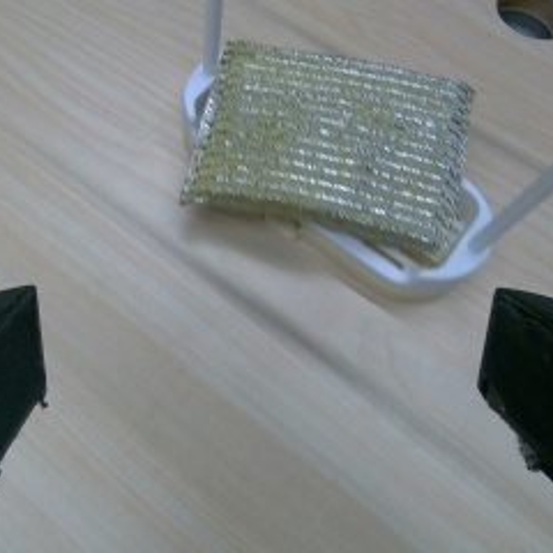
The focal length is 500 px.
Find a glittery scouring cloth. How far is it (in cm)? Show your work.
Position in the image: (332, 137)
Opposite edges: (203, 114), (460, 176)
Apparent size = √((460 − 203)² + (176 − 114)²) = 264 px
Real size ≈ 12.3 cm
Depth = focal length × real size ÷ apparent size = 500 × 12.3 ÷ 264 = 23.3 cm
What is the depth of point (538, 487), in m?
0.211
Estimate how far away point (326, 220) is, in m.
0.225
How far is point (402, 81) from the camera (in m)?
0.243
